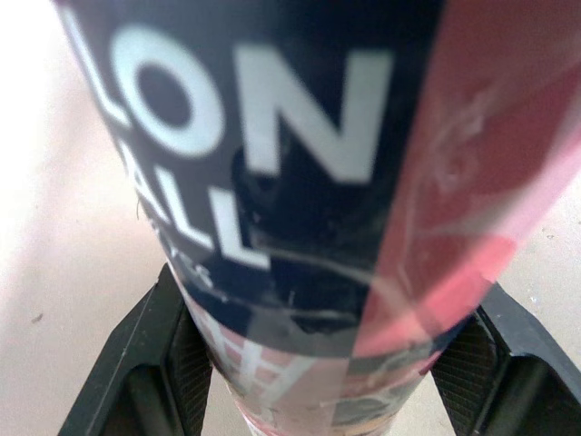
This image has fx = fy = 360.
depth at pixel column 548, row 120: 4.2 cm
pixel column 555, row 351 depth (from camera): 5.8 cm
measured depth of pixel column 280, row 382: 6.0 cm
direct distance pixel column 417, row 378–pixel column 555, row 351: 2.4 cm
